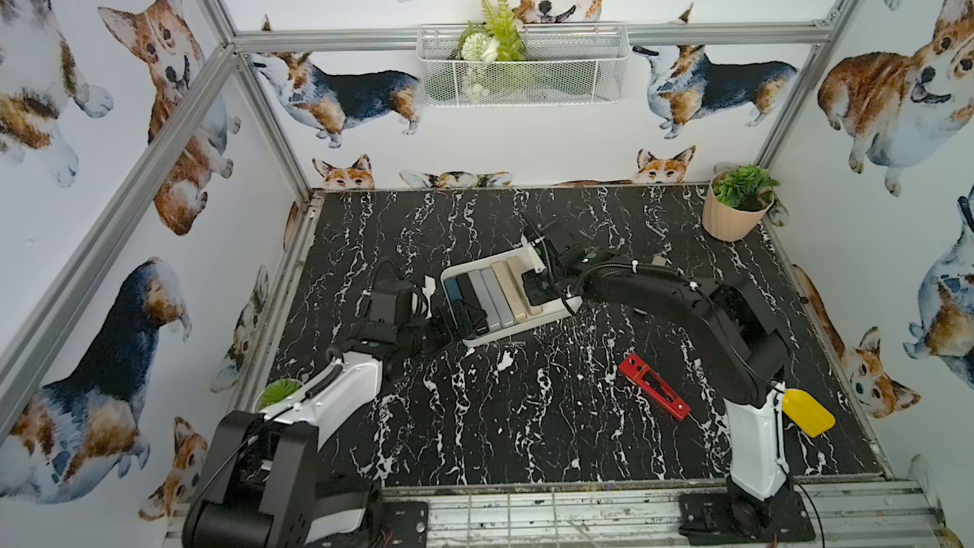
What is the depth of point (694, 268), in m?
1.082
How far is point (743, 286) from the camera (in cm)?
55.4
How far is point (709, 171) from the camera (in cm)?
126.5
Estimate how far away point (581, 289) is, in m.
0.710
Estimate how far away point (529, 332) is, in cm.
97.9
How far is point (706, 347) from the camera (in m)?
0.530
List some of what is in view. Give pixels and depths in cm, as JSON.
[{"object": "red tool", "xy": [633, 367], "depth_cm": 91.3}, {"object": "potted green plant", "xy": [738, 199], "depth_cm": 103.2}]
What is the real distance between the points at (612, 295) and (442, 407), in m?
0.416
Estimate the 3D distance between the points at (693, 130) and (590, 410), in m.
0.706
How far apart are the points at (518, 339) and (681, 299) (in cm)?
46.2
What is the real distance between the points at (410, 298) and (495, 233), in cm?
44.4
